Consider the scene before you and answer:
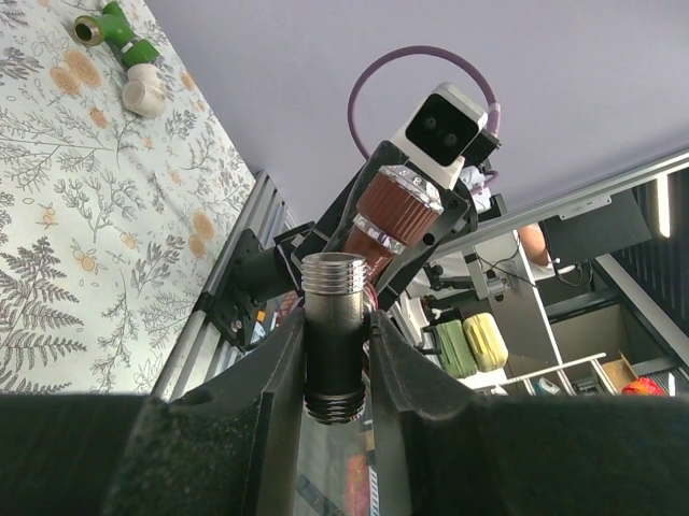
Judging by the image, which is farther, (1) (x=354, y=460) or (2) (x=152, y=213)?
(1) (x=354, y=460)

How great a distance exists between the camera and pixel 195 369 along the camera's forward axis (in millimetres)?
411

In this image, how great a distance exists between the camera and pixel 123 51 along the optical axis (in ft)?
1.553

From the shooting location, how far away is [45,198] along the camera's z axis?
1.050 ft

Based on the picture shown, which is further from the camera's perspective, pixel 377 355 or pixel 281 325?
pixel 281 325

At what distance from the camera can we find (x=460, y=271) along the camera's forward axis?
58.13 inches

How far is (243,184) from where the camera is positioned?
0.691 metres

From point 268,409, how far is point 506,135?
80.5 centimetres

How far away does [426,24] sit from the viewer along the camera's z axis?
0.662 meters

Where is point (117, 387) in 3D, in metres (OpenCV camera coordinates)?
(-0.177, 0.096, 0.320)

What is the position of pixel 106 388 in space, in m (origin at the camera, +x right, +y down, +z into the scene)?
(-0.180, 0.094, 0.309)

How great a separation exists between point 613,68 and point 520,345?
0.690 meters

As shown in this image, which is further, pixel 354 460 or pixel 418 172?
pixel 354 460

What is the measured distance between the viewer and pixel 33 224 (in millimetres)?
303

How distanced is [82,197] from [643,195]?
16.665 feet

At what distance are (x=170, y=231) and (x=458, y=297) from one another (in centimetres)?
124.1

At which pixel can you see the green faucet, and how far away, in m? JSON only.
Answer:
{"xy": [122, 36], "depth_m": 0.467}

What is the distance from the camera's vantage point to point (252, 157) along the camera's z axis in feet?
2.567
